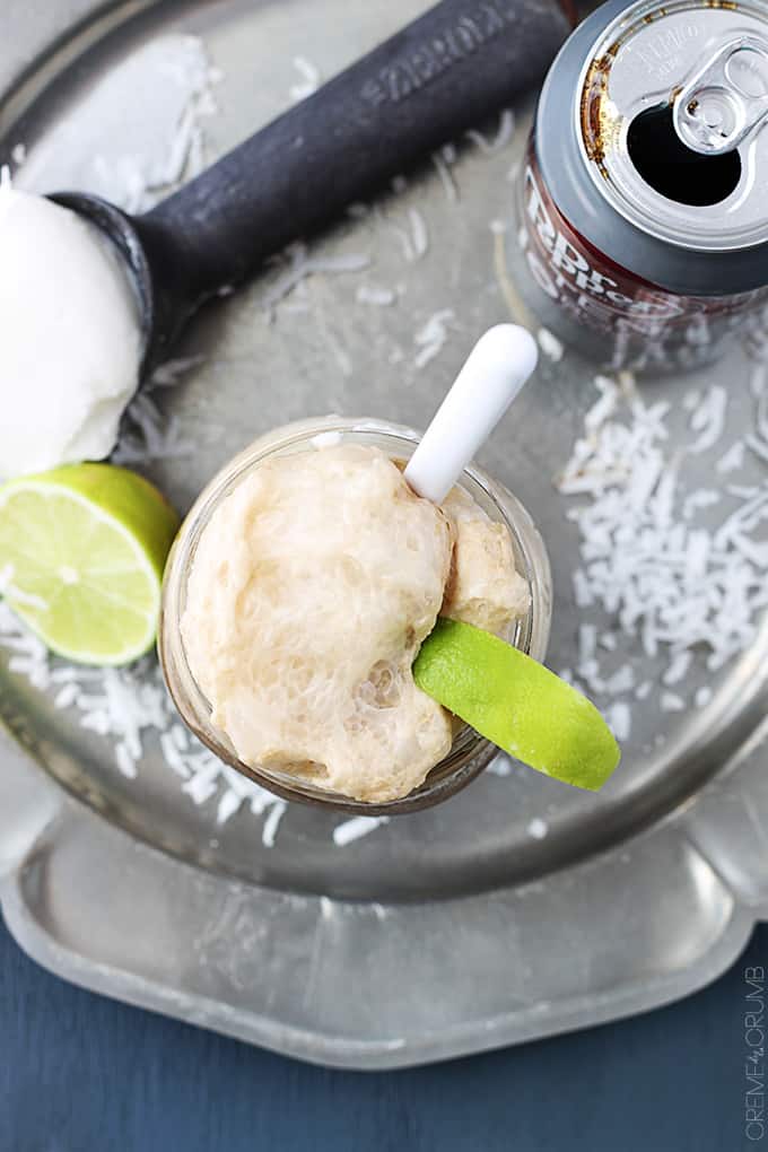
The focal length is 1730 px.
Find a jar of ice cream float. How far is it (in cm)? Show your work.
Pixel: (336, 613)
Opposite edges: (290, 796), (387, 422)
Span in pixels = sqrt((387 - 290)**2 + (796 - 422)**2) = 386 px
True span ~ 7.8 cm
Distance = focal length * true span / span in pixels = 1730 * 7.8 / 386 = 35.0 cm
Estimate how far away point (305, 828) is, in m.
0.46
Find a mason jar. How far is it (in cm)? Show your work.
Pixel: (400, 451)
Opposite edges: (158, 644), (548, 572)
Span in pixels = sqrt((548 - 158)**2 + (644 - 572)**2) = 397 px
True span ~ 9.0 cm
Distance = focal length * true span / span in pixels = 1730 * 9.0 / 397 = 39.2 cm
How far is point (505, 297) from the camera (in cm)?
46.0
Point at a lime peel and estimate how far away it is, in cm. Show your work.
Pixel: (517, 704)
Opposite edges: (425, 642), (611, 770)
Span in pixels = sqrt((611 - 425)**2 + (770 - 642)**2) = 226 px
True span ~ 4.4 cm
Distance = focal length * true span / span in pixels = 1730 * 4.4 / 226 = 33.7 cm
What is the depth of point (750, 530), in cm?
45.9
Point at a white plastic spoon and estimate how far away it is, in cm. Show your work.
Pixel: (472, 409)
Opposite edges: (417, 495), (523, 329)
Span in pixels = sqrt((523 - 417)**2 + (495 - 329)**2) = 197 px
True span ~ 3.9 cm
Distance = focal length * true span / span in pixels = 1730 * 3.9 / 197 = 34.2 cm
